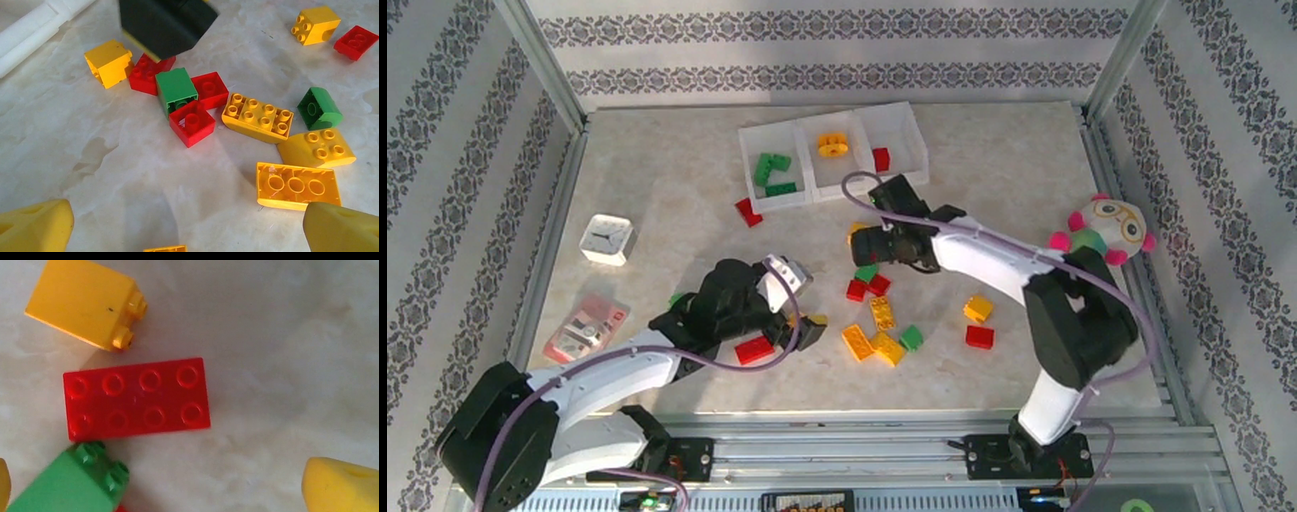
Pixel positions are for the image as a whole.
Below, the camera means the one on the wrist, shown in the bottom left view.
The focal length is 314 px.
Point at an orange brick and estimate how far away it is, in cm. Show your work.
Location: (84, 299)
Opposite edges: (74, 335), (105, 267)
Size in pixels = sqrt((105 - 74)^2 + (335 - 267)^2) = 75 px
Actual size ≈ 3.1 cm
Depth = focal length * actual size / size in pixels = 314 * 3.1 / 75 = 13.0 cm
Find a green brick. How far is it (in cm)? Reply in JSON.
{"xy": [64, 499], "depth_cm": 12.5}
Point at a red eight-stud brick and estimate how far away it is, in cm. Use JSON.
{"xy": [136, 398], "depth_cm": 13.5}
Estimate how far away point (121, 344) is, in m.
0.134
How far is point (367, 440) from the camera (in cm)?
14.8
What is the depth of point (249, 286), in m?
0.156
